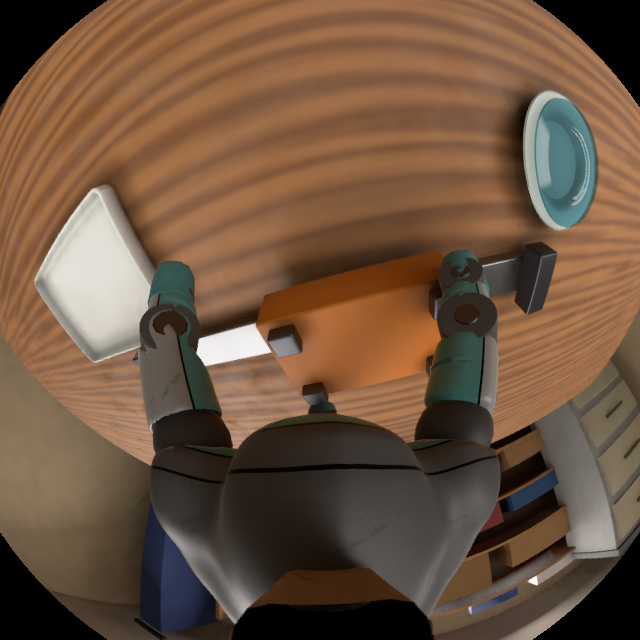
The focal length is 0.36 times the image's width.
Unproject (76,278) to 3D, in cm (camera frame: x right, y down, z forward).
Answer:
(-24.9, -4.3, 13.9)

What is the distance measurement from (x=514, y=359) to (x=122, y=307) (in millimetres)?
474

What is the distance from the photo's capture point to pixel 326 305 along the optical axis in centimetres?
12.1

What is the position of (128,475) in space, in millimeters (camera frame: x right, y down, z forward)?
(-2780, 2257, 1980)

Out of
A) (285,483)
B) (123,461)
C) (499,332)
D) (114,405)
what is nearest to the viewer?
(285,483)

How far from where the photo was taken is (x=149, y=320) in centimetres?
6.4

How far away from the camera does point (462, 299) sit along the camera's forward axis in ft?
0.241

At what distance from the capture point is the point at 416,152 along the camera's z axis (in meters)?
0.106

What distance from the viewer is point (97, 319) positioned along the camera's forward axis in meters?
0.173

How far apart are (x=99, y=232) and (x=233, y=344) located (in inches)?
6.18

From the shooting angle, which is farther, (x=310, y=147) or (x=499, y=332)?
(x=499, y=332)

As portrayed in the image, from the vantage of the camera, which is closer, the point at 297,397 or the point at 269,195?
the point at 269,195

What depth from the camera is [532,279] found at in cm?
12.9

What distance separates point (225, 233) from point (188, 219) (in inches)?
1.16

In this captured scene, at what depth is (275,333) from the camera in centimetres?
12.2

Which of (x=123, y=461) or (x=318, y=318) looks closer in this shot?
(x=318, y=318)

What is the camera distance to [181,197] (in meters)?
0.118

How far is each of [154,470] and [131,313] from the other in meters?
0.201

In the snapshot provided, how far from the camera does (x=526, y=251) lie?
127 millimetres

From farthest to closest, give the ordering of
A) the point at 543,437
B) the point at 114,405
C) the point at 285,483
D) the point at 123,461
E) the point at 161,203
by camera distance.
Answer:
the point at 123,461 → the point at 543,437 → the point at 114,405 → the point at 161,203 → the point at 285,483

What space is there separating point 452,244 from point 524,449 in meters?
3.246

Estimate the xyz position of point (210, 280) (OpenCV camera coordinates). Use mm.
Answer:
(-83, -30, 159)

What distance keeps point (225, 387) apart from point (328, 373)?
0.504 ft
